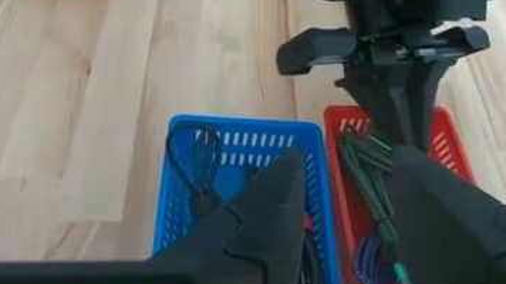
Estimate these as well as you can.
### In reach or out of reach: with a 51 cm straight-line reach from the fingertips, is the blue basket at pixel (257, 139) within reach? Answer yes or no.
Yes.

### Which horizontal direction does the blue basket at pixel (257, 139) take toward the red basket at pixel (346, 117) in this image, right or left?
Right.

